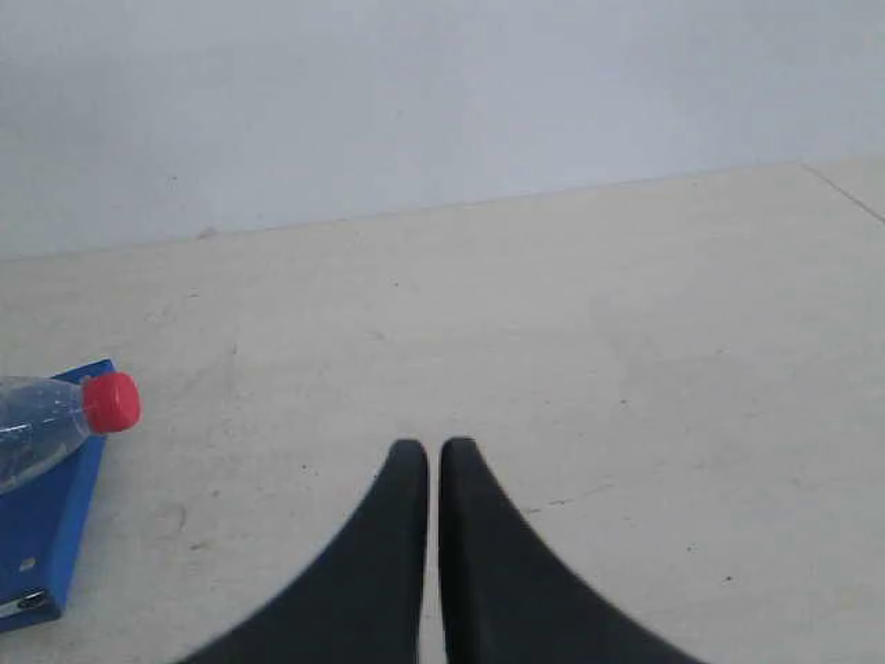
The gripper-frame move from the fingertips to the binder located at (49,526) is 19.5 cm to the left, 15.4 cm down and 18.7 cm forward.
